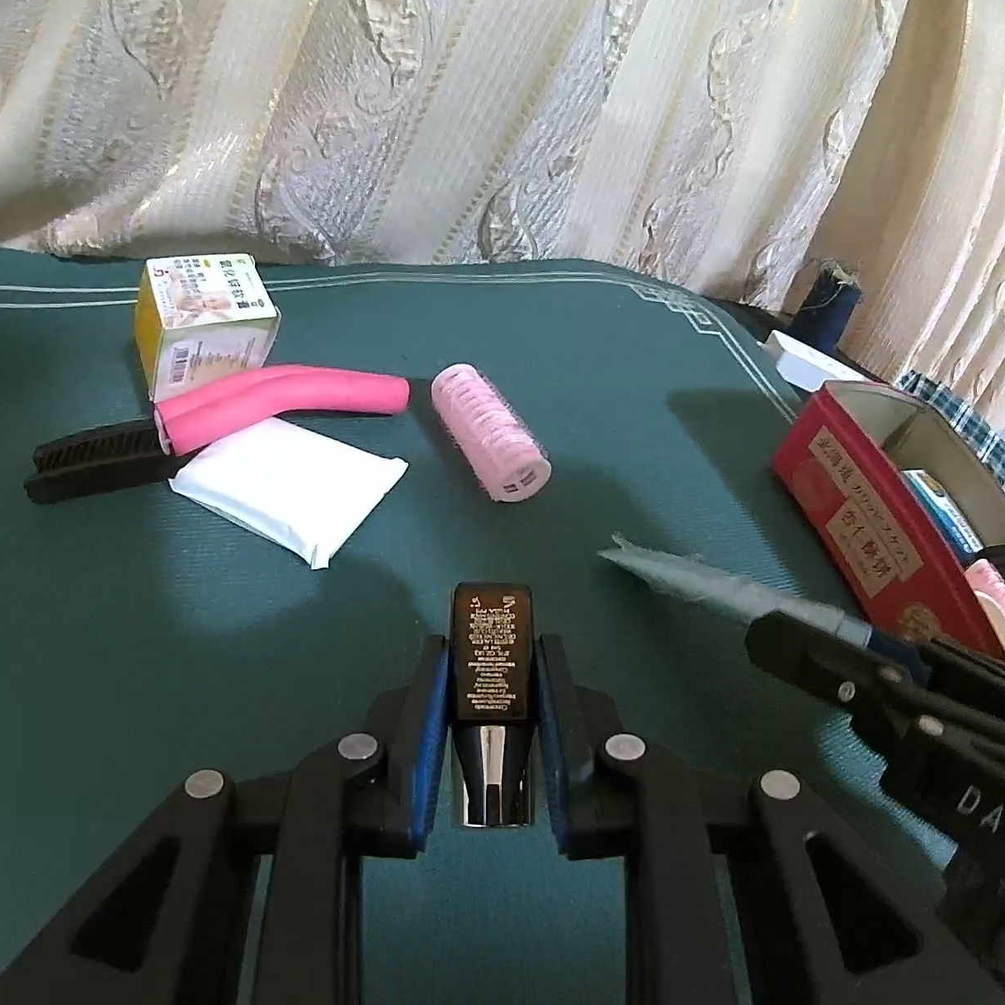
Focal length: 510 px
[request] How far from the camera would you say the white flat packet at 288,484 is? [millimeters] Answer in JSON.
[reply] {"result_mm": 177}
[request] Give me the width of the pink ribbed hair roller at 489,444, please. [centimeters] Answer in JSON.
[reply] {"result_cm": 2.8}
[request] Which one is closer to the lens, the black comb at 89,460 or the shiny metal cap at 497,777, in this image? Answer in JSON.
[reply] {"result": "shiny metal cap"}
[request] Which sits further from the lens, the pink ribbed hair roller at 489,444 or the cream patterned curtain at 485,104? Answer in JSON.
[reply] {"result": "cream patterned curtain"}
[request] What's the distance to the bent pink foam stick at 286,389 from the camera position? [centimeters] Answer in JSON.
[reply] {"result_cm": 19.5}
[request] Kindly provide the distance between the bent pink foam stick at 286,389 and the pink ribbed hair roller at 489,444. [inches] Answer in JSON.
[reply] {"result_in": 3.5}
